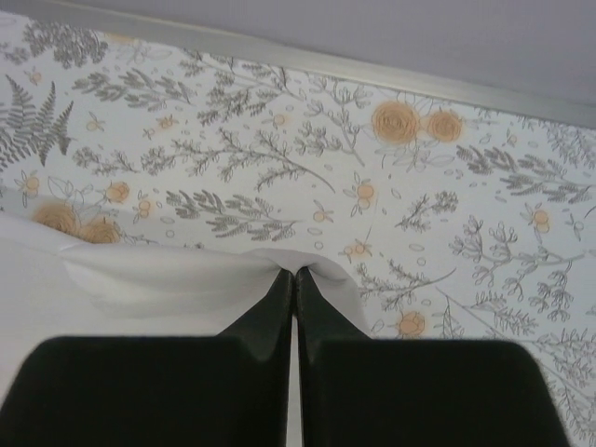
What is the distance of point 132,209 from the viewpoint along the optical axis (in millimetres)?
291

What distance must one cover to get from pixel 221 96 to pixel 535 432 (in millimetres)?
322

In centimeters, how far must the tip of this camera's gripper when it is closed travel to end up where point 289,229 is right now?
13.7

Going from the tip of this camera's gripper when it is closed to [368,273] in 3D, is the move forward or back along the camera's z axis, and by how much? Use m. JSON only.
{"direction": "forward", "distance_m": 0.128}

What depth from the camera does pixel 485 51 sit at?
29.0cm

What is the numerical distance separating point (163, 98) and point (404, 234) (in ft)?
0.758

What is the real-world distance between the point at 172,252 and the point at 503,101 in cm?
30.0

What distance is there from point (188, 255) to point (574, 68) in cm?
33.6

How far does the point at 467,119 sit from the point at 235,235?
214 mm

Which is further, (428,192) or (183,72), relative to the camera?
(183,72)

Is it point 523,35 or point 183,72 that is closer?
point 523,35

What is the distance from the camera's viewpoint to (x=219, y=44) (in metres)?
0.323

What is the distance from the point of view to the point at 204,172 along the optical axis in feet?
0.973

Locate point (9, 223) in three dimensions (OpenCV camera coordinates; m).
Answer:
(-0.233, -0.003, 0.292)

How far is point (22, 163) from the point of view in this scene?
0.301 m

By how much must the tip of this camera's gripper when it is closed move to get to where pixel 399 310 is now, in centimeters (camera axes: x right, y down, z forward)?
(7.6, 4.2, 12.1)

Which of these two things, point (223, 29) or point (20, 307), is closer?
point (20, 307)

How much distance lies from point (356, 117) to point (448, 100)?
0.080 metres

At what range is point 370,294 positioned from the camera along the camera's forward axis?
27.3cm

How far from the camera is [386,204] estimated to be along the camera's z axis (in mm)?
288

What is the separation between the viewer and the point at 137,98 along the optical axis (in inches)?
12.30

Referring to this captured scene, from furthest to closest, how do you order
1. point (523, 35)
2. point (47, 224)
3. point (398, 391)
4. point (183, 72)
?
point (183, 72), point (47, 224), point (523, 35), point (398, 391)

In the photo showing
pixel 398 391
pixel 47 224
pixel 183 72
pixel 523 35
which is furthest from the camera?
pixel 183 72

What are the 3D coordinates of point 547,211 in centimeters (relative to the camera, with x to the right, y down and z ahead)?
(19.5, -1.2, 28.4)

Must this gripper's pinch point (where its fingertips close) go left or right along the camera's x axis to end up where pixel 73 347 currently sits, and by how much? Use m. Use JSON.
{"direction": "left", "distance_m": 0.019}

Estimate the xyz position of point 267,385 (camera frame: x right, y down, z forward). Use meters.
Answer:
(-0.004, 0.021, 0.048)

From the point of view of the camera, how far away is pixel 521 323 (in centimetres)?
26.7
